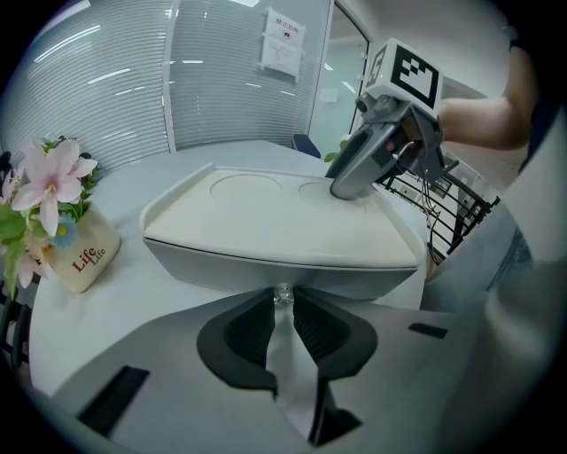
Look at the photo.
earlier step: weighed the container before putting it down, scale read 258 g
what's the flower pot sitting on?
a white table
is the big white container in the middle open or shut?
shut
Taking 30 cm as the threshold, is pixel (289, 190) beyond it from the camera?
nope
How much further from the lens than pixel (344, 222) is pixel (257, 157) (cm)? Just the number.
35.5
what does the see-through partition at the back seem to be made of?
glass
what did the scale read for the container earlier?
258 g
